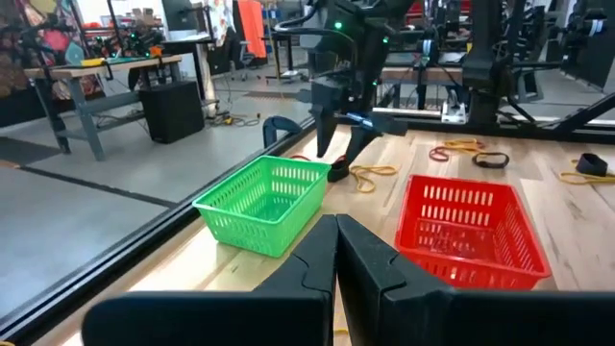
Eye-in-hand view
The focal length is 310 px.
- left/right distance from the fingertips to the green basket at (x=257, y=210)
I need it in millimetres. Answer in a sentence.
- Measured left/right from the fingertips, the green basket at (x=257, y=210) sits 84 mm to the left.
- Project the fingertip-to-red basket at (x=464, y=235) vector onto the approach axis: how long is it in millimetres? Answer in a sentence.
- The gripper's remaining advance to be level with the red basket at (x=464, y=235) is 217 mm.
- Depth of the green basket at (x=257, y=210) from the viewer in millimetres? Answer in a sentence.
- From the viewpoint of this photo, the green basket at (x=257, y=210) is 435 mm away.
- Would you say the red basket at (x=464, y=235) is left or right of the gripper? Answer in a sentence.
- With respect to the fingers, the red basket at (x=464, y=235) is located on the right.
- Is it an upward or downward move in the gripper's image to point at the red basket at (x=464, y=235)? Answer in a sentence.
- Per the wrist feed, pointing the jaws at the red basket at (x=464, y=235) needs a move down.
